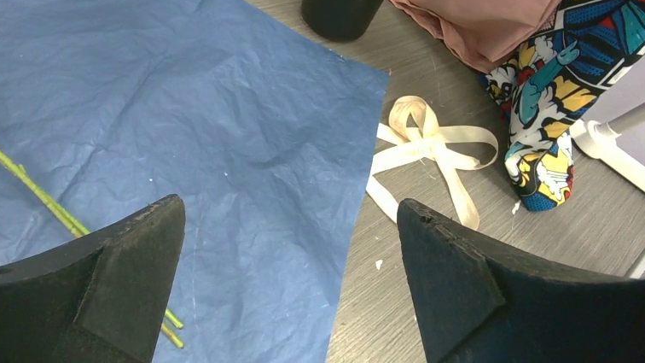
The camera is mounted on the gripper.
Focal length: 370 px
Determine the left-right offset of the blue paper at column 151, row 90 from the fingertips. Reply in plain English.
Should be 14.7 cm left.
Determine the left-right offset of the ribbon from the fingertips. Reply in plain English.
Should be 15.4 cm right.
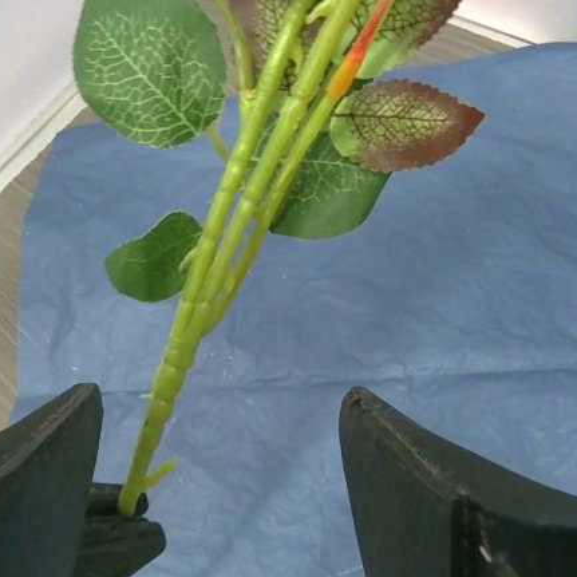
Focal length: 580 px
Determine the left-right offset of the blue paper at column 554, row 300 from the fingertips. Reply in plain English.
Should be 22.0 cm right.
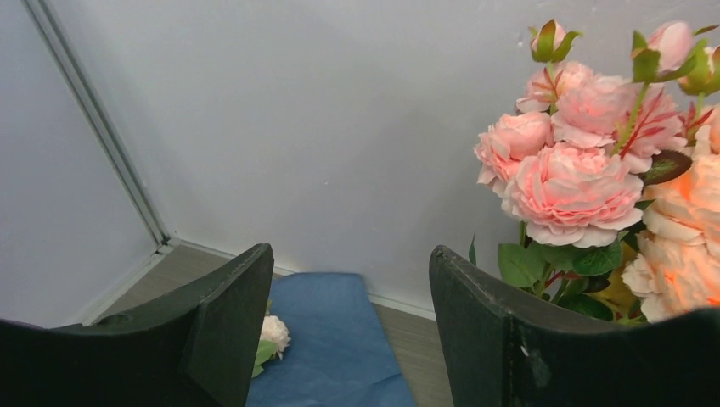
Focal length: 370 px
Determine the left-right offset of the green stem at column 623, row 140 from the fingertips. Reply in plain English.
Should be 17.7 cm right.
